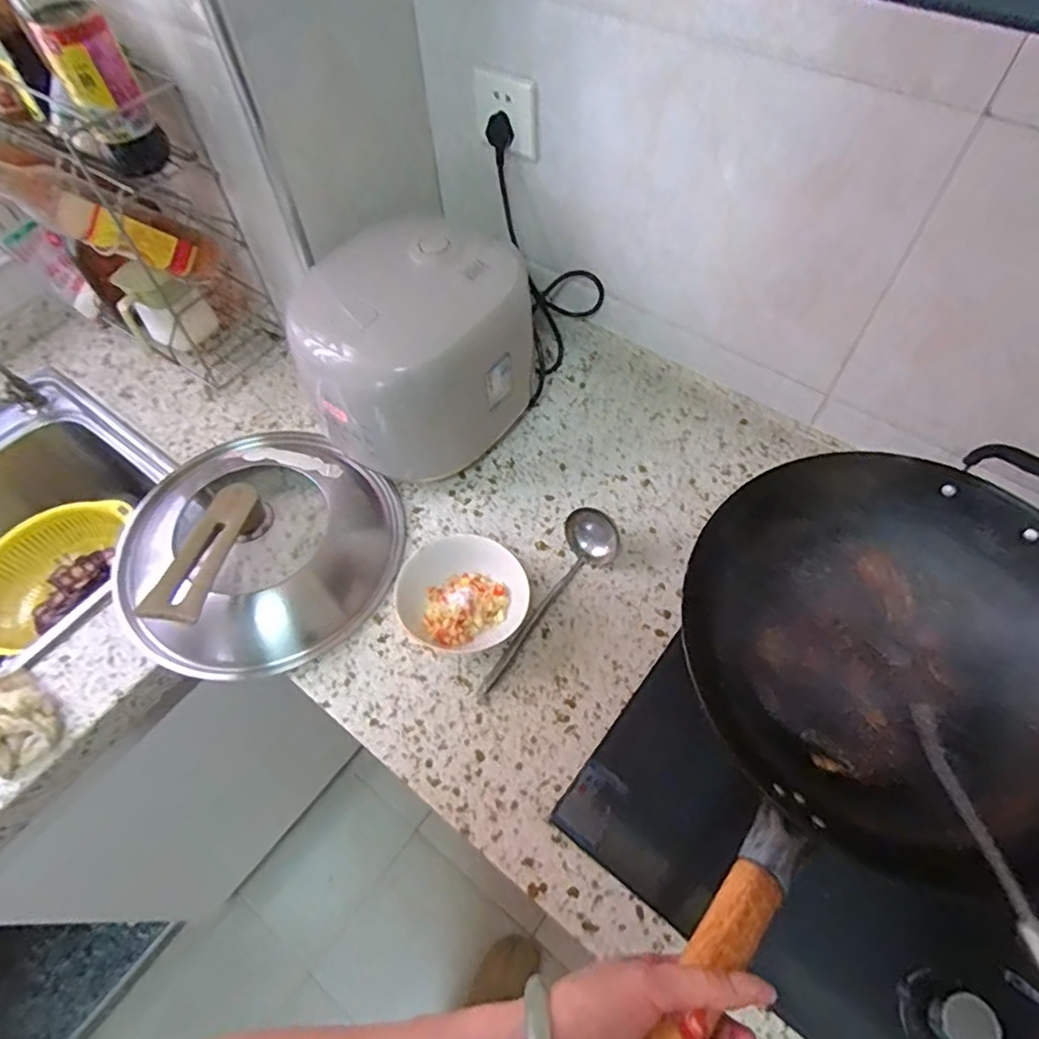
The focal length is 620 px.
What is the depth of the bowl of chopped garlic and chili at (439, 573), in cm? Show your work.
Opposite edges: (393, 594), (530, 594)
Real size ≈ 14.6 cm
Apparent size = 530 - 393 = 137 px
Depth = focal length × real size / apparent size = 620 × 14.6 / 137 = 66.1 cm
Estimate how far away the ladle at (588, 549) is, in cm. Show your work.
Opposite edges: (582, 507), (483, 699)
Real size ≈ 22.9 cm
Apparent size = √((582 - 483)² + (699 - 507)²) = 216 px
Depth = focal length × real size / apparent size = 620 × 22.9 / 216 = 65.7 cm
